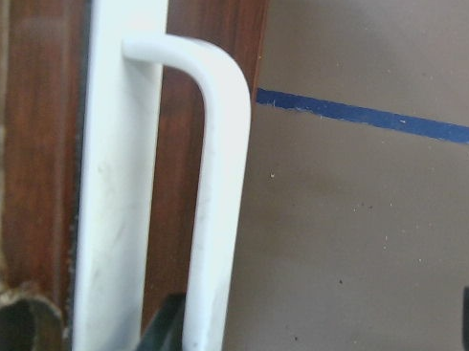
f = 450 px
the white handle located at (131, 45) L-R distance from jaws - 53 millimeters to the left
the white handle located at (131, 45) z distance from camera - 115 millimeters
Vertical gripper aim correction toward the white handle located at (131, 45) (wrist cam) - up
